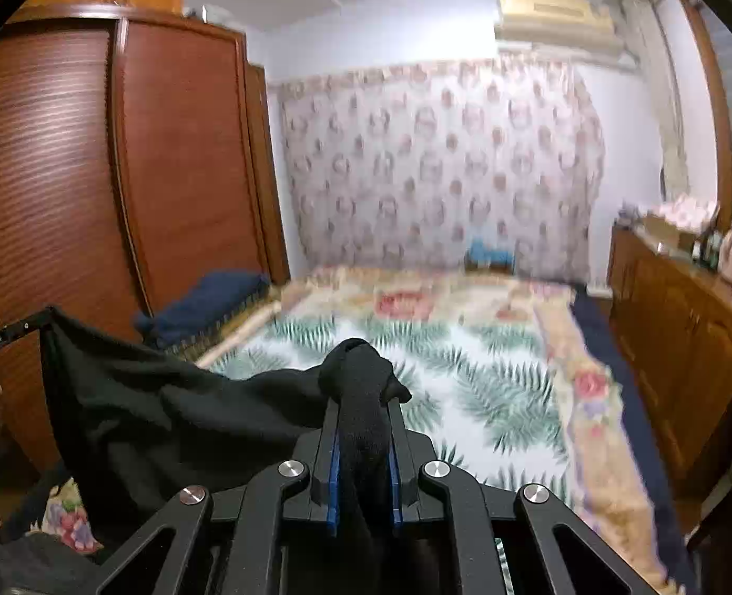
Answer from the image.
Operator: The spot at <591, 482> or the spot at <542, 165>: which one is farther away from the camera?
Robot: the spot at <542, 165>
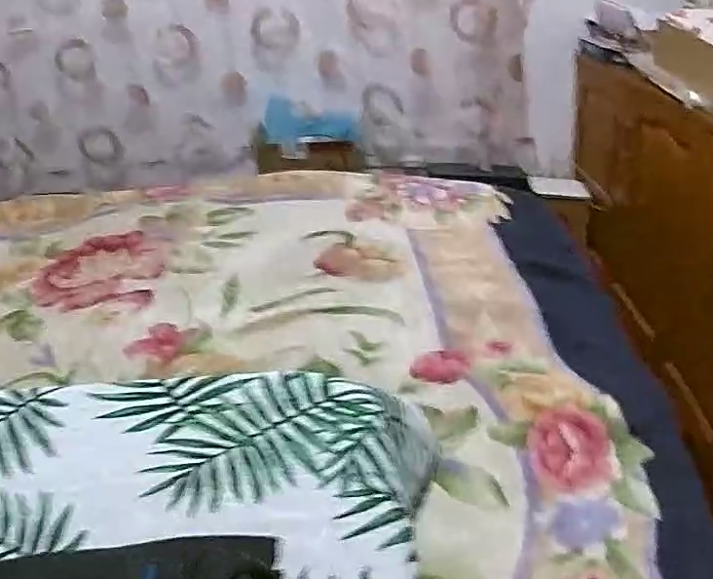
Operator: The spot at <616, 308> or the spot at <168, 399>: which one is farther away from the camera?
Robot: the spot at <616, 308>
